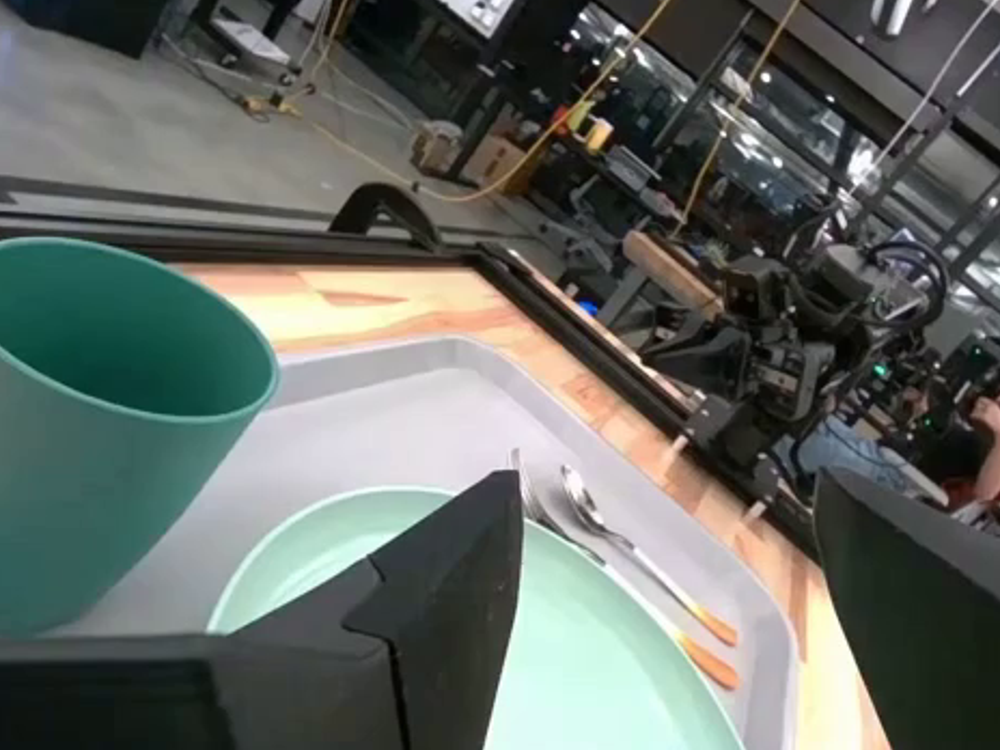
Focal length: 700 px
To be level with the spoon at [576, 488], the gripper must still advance 13.7 inches.
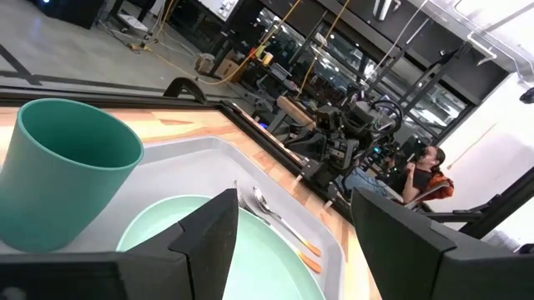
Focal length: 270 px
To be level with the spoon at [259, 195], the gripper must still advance 13.8 inches.
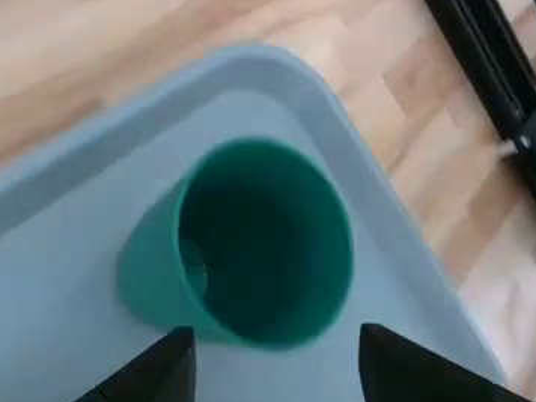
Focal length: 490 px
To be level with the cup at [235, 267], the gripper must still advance 5.6 inches.
